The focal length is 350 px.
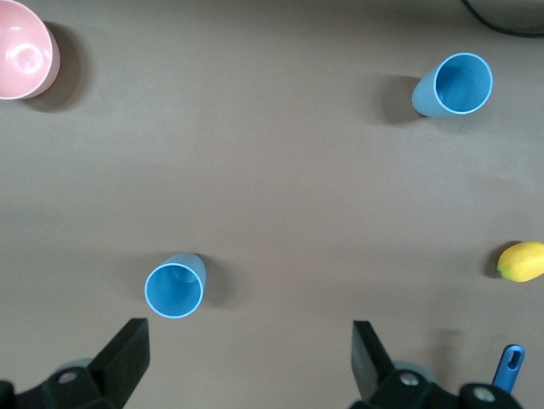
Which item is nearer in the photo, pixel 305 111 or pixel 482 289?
pixel 305 111

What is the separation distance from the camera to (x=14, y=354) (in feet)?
1.944

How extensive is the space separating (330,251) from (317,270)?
40 millimetres

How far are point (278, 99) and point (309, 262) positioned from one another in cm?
26.8

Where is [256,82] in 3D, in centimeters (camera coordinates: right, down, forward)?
(-2.4, -19.0, 53.9)

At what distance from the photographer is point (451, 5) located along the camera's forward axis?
1.726ft

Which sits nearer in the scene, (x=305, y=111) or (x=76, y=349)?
(x=305, y=111)

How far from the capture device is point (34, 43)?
0.519 metres

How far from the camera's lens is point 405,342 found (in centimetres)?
59.1

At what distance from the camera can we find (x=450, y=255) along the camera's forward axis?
573mm

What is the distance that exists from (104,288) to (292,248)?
32.2cm

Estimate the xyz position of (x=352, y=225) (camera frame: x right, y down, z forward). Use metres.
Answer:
(0.132, 0.034, 0.566)

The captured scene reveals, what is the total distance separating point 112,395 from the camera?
11.7 centimetres

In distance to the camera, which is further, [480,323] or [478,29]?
[480,323]

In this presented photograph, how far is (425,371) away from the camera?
1.963 feet

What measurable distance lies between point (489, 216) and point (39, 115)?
0.744m

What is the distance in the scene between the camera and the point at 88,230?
1.861 ft

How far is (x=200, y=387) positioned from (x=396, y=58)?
2.085 ft

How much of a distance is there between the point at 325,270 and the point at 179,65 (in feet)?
1.321

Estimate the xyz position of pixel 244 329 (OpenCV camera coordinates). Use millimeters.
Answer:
(-47, 213, 588)

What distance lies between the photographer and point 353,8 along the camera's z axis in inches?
20.71
